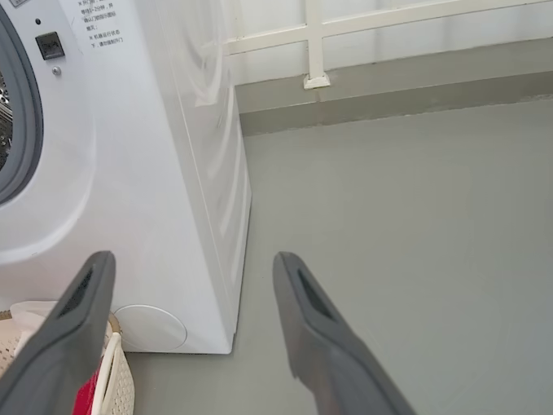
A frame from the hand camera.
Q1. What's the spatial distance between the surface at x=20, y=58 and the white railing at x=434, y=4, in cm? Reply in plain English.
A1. 107.7 centimeters

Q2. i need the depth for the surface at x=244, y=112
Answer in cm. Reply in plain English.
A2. The camera is 111.4 centimeters from the surface at x=244, y=112.

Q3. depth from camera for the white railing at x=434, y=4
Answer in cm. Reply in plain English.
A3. Its depth is about 111.5 centimeters.

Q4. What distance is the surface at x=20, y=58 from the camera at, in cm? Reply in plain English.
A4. Maybe 32.9 centimeters.

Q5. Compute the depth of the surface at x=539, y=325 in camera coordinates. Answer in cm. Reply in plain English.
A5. Around 58.7 centimeters.

